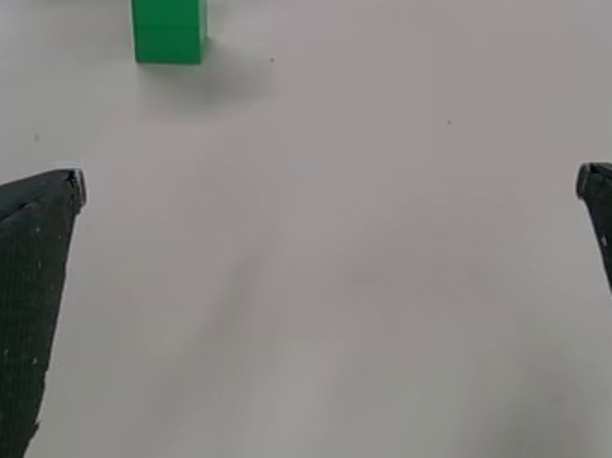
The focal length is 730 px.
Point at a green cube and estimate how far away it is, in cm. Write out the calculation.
Pixel: (171, 8)
Edges: (132, 12), (206, 12)
Size in the image = 206 - 132 = 74 px
Real size ≈ 3.4 cm
Depth = focal length * real size / size in the image = 730 * 3.4 / 74 = 33.5 cm
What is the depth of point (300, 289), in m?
0.239
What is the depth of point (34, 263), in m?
0.083
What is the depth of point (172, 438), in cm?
19.2
